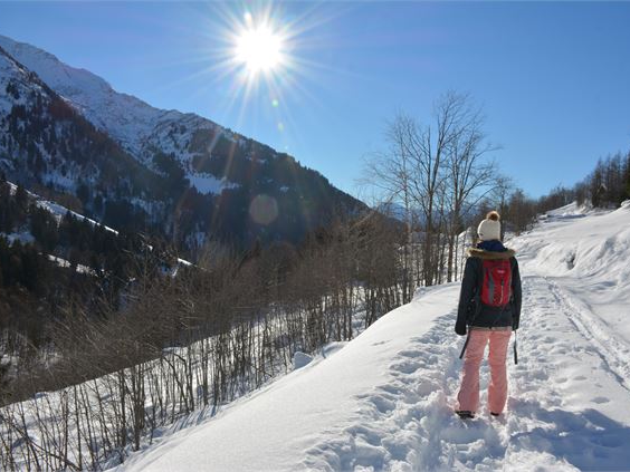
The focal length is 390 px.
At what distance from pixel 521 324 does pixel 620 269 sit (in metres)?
8.56

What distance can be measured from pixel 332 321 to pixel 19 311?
67.2 meters

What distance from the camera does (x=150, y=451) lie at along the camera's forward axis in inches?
286

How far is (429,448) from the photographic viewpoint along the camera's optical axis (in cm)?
362

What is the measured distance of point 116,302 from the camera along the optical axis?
15.9 m

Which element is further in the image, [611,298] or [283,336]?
[283,336]

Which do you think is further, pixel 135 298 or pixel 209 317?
pixel 209 317

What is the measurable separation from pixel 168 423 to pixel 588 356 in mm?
13338

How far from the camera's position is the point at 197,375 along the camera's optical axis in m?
17.2

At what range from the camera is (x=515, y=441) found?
3671mm

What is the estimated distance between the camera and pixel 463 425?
13.1 ft

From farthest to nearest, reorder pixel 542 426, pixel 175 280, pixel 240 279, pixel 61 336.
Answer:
pixel 240 279
pixel 175 280
pixel 61 336
pixel 542 426

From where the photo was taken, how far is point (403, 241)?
22172 millimetres

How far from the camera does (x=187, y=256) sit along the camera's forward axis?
17.2m

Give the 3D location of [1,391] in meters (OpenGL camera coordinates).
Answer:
(-10.13, -5.02, -12.83)

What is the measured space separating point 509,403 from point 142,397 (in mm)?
12489

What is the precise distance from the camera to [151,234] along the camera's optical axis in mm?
16810

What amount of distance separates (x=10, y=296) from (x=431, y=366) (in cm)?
8572

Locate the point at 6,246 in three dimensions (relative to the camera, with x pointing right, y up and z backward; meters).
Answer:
(-61.49, -2.04, -79.05)

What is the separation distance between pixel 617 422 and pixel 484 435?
131 centimetres

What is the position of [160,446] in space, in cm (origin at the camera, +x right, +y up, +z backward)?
(-279, -382, -713)

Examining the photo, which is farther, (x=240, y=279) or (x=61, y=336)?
(x=240, y=279)

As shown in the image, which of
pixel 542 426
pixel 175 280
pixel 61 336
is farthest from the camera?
pixel 175 280
